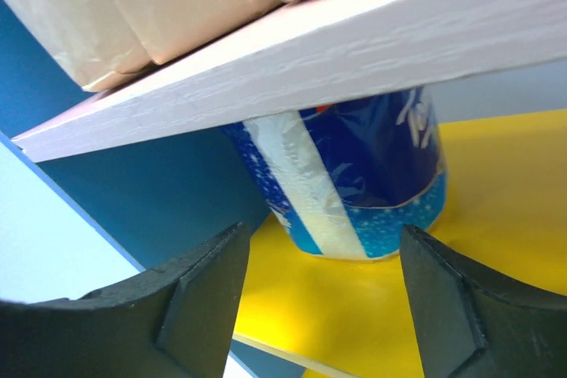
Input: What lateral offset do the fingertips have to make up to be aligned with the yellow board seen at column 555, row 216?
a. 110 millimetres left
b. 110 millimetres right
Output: b
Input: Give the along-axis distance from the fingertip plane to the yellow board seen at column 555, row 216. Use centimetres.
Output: 1.1 centimetres
